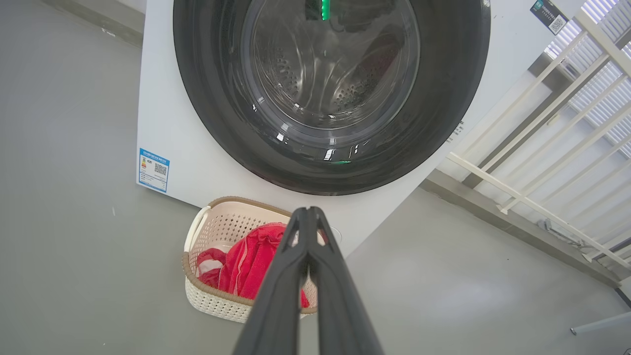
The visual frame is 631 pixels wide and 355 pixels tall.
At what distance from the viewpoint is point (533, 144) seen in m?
1.365

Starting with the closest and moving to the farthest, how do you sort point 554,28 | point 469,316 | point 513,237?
1. point 554,28
2. point 469,316
3. point 513,237

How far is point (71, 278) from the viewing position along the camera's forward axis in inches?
15.58

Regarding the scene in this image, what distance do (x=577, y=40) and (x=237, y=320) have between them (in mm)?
1771

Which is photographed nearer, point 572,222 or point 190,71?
point 190,71

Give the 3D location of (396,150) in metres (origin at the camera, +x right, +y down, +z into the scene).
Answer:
(0.150, -0.039, 0.448)

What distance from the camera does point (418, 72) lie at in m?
0.389

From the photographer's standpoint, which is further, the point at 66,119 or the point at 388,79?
the point at 66,119

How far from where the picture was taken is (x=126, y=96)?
821 mm

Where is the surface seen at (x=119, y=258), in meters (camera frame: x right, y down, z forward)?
(-0.384, 0.170, 0.456)

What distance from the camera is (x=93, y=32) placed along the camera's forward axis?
3.273 ft

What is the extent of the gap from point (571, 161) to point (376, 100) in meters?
1.628

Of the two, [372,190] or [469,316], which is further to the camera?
[469,316]

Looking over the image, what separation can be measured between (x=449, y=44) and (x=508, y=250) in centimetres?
139.2

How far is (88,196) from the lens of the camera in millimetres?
515

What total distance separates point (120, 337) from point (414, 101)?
24.55 inches

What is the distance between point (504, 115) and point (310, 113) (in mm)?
1385

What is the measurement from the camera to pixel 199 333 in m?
0.424

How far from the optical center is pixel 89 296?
39.0 cm

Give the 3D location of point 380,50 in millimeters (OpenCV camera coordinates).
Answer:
(110, -207, 405)

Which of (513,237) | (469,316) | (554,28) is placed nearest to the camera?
(554,28)

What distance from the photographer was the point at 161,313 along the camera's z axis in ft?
1.383

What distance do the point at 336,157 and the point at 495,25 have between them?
330mm
